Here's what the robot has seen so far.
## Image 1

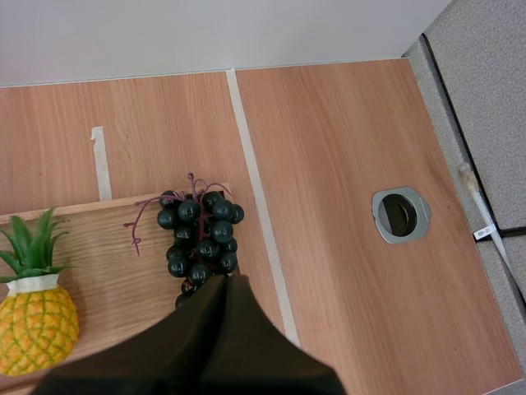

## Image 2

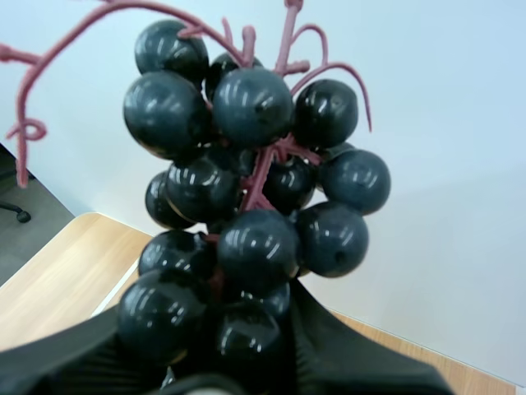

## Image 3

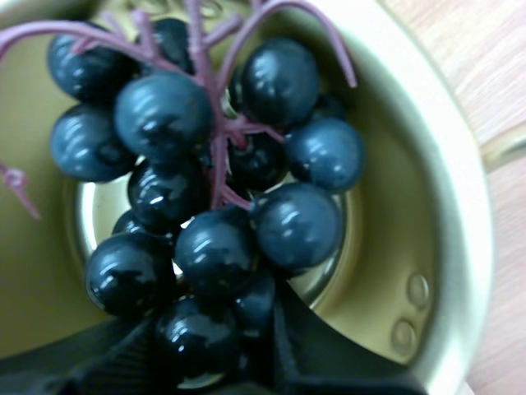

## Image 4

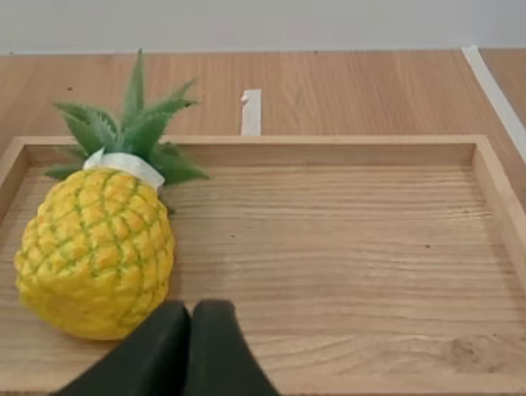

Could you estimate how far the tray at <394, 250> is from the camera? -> The camera is 30.1 centimetres from the tray at <394, 250>.
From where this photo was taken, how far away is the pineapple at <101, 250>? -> 22.8 centimetres, roughly.
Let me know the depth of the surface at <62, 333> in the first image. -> The depth is 25.6 centimetres.
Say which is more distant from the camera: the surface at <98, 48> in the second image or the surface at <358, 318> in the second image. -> That's the surface at <358, 318> in the second image.
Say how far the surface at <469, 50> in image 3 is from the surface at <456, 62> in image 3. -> About 0.7 centimetres apart.
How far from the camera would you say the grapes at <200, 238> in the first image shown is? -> The grapes at <200, 238> in the first image shown sits about 30.0 centimetres away.
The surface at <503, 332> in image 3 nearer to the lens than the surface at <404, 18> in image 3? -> no
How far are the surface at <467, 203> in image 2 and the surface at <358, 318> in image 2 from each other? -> I'd say 30.1 centimetres.
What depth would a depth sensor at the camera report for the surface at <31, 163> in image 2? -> 66.4 centimetres from the camera.
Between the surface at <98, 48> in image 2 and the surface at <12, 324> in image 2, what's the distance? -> Approximately 52.3 centimetres.
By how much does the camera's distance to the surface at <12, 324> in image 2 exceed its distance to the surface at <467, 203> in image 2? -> The surface at <12, 324> in image 2 is 31.5 centimetres farther back.
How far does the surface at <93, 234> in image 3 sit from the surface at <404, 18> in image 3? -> Around 16.5 centimetres.
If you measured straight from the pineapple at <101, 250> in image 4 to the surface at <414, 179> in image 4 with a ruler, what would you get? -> I'd say 18.1 centimetres.
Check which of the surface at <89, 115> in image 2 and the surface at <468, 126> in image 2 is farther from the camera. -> I'd go with the surface at <89, 115> in image 2.
